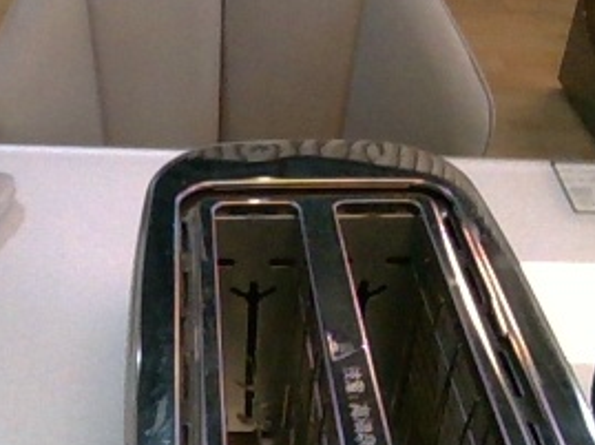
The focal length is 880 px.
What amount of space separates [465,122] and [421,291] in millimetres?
472

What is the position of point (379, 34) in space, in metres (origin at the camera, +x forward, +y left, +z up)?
(0.891, -0.080, 0.188)

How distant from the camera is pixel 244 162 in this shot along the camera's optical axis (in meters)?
0.42

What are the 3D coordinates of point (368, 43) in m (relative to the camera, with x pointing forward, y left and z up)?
(0.899, -0.070, 0.181)

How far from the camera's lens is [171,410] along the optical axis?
0.978 ft

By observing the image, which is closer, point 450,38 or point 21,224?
point 21,224

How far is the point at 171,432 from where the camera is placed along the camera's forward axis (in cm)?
29.1

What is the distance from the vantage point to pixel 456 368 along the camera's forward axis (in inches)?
14.26

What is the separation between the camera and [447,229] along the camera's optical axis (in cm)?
40.2

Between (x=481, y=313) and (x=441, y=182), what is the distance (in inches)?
3.09

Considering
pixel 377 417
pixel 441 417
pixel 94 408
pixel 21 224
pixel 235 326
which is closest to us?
pixel 377 417

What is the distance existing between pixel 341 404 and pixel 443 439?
3.75 inches

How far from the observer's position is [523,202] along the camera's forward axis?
2.470ft

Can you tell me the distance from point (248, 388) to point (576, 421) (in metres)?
0.20

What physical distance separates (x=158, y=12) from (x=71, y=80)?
117 mm

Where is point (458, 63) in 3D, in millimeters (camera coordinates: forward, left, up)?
(864, -151, 153)

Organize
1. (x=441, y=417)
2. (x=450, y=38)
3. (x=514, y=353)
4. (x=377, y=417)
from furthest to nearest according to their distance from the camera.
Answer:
1. (x=450, y=38)
2. (x=441, y=417)
3. (x=514, y=353)
4. (x=377, y=417)

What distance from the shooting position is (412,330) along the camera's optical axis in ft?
1.42

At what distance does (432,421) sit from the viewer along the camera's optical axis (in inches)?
15.85

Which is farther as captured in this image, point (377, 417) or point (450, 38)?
point (450, 38)

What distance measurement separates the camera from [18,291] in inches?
24.21

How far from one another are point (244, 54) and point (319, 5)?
0.302 feet
